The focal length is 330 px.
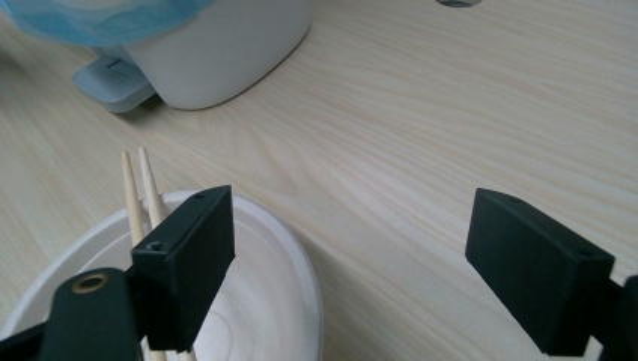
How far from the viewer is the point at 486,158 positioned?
21.4 centimetres

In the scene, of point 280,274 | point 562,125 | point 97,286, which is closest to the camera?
point 97,286

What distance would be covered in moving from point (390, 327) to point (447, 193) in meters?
0.09

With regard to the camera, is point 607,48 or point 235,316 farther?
point 607,48

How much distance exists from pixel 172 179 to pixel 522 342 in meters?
0.23

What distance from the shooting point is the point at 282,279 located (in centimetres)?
15.0

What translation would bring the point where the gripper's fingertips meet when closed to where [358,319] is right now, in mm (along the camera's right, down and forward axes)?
(12, 64, 53)

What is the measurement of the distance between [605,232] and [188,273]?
8.51 inches

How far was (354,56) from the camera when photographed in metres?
0.29

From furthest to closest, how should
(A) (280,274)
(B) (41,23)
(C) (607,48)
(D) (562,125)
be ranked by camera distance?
(C) (607,48), (D) (562,125), (B) (41,23), (A) (280,274)

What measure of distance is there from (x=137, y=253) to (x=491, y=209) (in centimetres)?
8.6

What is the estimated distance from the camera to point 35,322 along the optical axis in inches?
5.49

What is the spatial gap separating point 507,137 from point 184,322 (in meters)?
0.23

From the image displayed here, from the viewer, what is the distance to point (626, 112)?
22.6 cm

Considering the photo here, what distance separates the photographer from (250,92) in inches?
10.74

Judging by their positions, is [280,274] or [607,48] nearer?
[280,274]

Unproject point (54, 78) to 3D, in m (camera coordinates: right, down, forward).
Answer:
(-0.254, -0.098, 0.312)

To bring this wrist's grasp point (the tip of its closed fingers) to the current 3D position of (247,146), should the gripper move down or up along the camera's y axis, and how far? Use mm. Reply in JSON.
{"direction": "up", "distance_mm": 31}

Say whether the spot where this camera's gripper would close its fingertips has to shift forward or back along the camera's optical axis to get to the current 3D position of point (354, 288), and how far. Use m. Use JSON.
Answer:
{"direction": "forward", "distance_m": 0.062}

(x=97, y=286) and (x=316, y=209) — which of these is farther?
(x=316, y=209)

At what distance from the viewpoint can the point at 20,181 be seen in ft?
0.79

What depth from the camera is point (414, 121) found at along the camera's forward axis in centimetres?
23.8

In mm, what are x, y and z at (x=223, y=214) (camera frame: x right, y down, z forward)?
(-26, 9, 90)

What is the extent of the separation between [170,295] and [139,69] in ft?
0.81

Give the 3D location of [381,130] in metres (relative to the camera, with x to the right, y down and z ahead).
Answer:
(0.045, -0.036, 0.236)

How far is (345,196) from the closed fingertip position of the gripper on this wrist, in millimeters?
96

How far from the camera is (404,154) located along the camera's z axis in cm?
22.2
